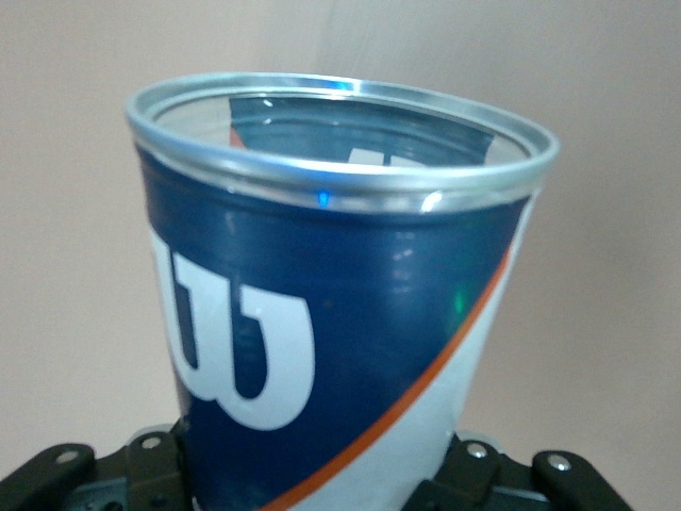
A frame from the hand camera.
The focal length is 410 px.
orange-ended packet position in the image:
No orange-ended packet in this image.
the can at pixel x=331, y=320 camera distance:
7 centimetres.
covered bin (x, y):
Not in the image.
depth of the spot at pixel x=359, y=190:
7 centimetres.
